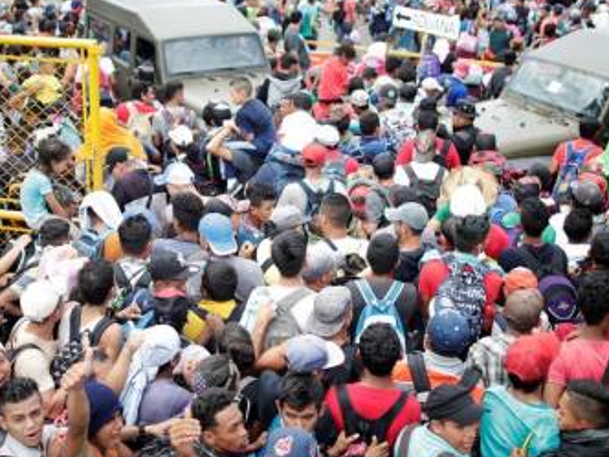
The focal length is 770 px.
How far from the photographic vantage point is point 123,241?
426 cm

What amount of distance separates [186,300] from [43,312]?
2.36 feet

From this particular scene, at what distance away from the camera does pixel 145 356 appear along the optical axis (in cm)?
338

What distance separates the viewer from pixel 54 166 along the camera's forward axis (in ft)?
17.5

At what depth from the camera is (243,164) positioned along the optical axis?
689 centimetres

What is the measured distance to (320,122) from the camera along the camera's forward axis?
7.92 metres

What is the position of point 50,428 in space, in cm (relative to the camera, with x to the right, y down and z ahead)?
(-105, 83, 313)

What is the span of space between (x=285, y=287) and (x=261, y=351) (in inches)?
16.1

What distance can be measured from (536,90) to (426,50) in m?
5.04

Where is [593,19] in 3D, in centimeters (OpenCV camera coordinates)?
(585, -425, 1619)

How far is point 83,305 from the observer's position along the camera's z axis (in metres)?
3.77

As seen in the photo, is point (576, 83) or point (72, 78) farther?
point (576, 83)

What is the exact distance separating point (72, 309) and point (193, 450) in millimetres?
1307

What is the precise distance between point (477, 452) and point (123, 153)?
352 cm

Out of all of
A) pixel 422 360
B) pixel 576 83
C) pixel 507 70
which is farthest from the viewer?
pixel 507 70

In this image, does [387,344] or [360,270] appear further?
[360,270]

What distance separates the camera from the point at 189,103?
916cm

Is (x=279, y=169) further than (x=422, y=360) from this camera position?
Yes

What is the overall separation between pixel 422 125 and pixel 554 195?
1402 millimetres

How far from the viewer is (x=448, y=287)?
4155mm

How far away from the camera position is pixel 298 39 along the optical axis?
12.6 meters

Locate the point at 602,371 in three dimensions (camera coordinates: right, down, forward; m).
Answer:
(1.33, 0.64, 3.55)

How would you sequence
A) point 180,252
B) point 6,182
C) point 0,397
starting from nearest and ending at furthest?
point 0,397 < point 180,252 < point 6,182
